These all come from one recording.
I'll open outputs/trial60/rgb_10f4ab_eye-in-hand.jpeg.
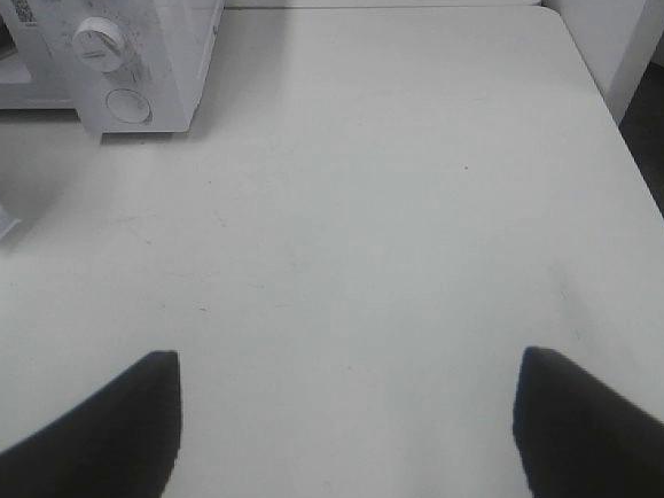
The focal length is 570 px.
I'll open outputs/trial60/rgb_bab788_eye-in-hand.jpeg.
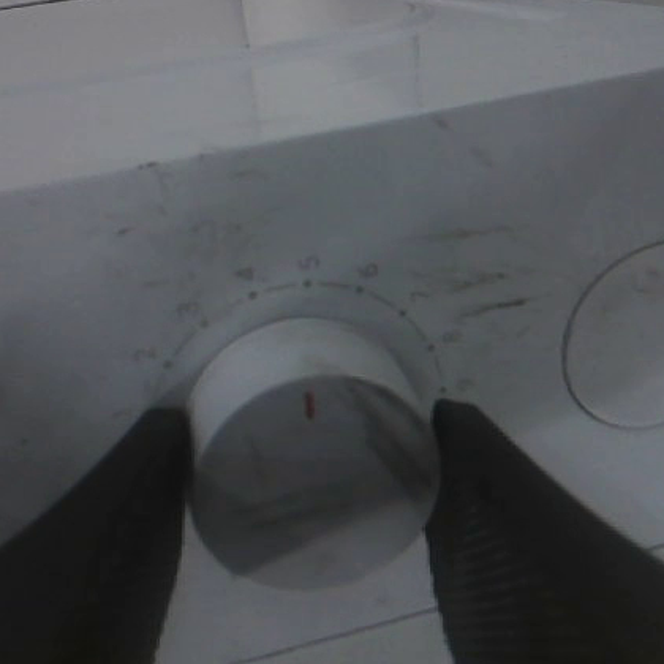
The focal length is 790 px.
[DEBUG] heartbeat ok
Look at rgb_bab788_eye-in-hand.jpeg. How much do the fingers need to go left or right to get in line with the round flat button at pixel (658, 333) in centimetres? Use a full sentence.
The left/right gap between the gripper fingers and the round flat button at pixel (658, 333) measures 6.1cm right.

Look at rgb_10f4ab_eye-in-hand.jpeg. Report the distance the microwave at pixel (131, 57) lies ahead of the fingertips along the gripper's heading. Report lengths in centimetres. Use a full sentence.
The forward distance from the fingertips along the approach axis to the microwave at pixel (131, 57) is 37.9cm.

